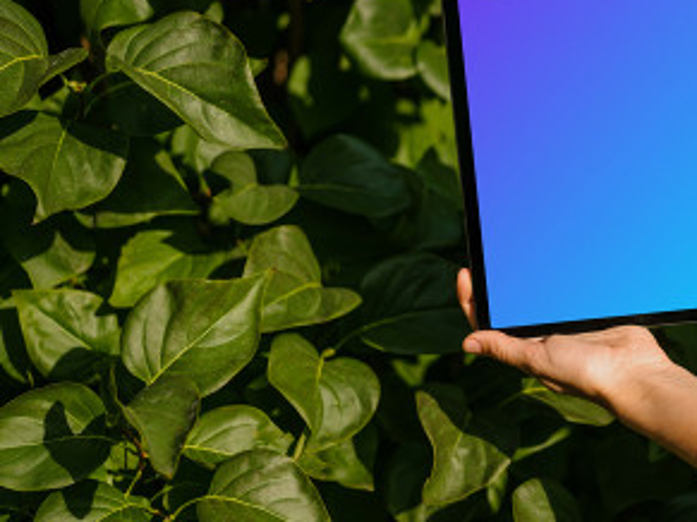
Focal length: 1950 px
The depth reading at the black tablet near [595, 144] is 1.4 m.
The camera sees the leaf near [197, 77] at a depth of 1.4 m.
